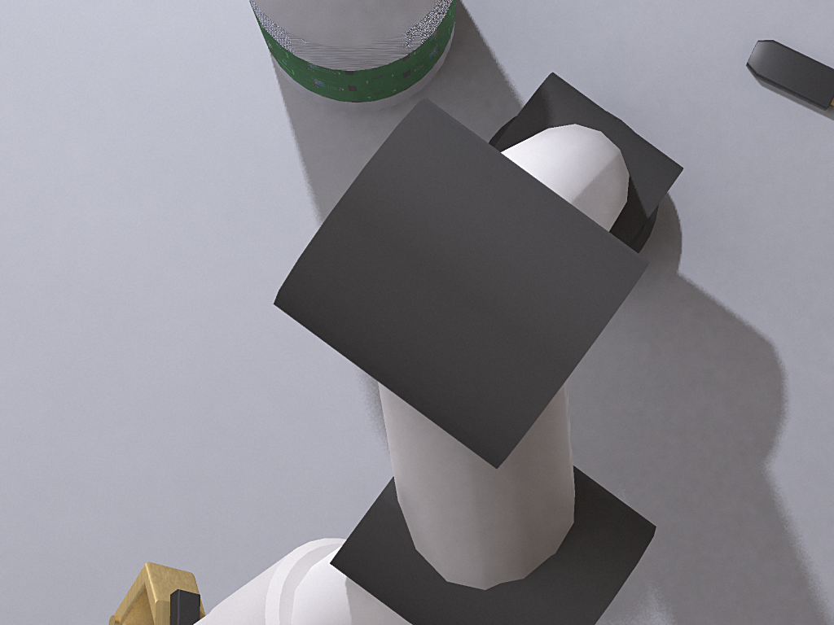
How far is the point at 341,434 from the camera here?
141.2 cm

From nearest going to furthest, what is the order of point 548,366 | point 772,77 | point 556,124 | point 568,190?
1. point 548,366
2. point 568,190
3. point 556,124
4. point 772,77

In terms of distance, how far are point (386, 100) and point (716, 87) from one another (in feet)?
0.503

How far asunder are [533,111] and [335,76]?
83 mm

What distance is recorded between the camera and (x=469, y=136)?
2.492 feet

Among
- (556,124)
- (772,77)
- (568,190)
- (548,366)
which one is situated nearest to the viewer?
(548,366)

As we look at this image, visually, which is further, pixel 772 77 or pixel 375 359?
pixel 772 77

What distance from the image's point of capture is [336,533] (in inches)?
55.50

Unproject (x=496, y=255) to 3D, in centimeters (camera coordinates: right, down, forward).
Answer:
(1.9, -1.4, 73.8)

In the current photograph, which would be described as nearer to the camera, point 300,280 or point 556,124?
point 300,280

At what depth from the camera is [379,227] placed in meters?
0.738

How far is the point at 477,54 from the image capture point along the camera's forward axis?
1.419 metres

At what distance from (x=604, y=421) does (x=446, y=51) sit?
0.183 m

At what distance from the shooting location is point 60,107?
141.9 centimetres

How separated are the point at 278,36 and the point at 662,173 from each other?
175 mm

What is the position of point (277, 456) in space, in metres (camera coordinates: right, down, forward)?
(-0.063, 0.066, 1.411)

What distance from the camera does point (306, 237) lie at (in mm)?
1416

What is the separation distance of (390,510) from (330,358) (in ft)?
1.839

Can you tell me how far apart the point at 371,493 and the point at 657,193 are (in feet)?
0.718

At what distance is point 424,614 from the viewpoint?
86.7 cm

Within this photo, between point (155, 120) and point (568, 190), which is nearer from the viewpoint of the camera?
point (568, 190)

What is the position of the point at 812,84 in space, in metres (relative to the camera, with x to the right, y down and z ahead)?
(0.179, -0.104, 1.409)

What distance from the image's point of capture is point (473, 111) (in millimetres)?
1418
